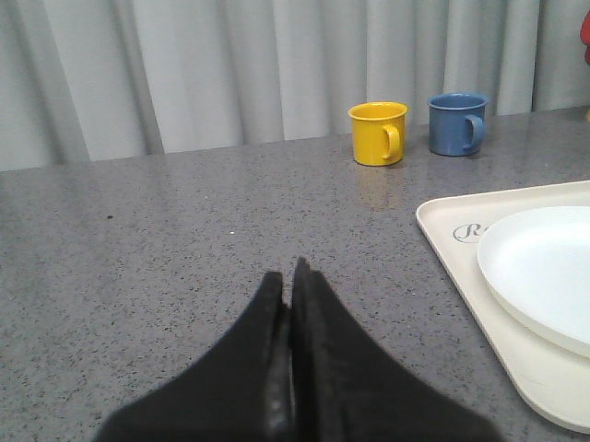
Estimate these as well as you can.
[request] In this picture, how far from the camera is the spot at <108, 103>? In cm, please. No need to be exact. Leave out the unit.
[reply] 70
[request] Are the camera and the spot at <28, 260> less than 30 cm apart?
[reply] nope
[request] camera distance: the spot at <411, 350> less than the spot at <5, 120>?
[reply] yep
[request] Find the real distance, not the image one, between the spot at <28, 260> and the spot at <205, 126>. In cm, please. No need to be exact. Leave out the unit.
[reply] 34
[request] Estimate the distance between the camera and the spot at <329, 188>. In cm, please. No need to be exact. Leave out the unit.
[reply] 57
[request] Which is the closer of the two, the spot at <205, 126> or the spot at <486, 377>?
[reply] spot at <486, 377>
